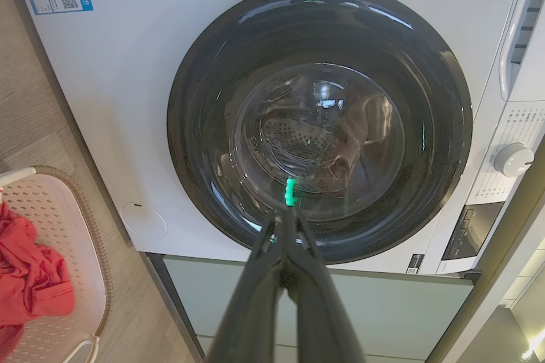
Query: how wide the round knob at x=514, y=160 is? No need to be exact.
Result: 0.05 meters or so.
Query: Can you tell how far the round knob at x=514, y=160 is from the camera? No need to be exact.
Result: 0.42 meters from the camera.
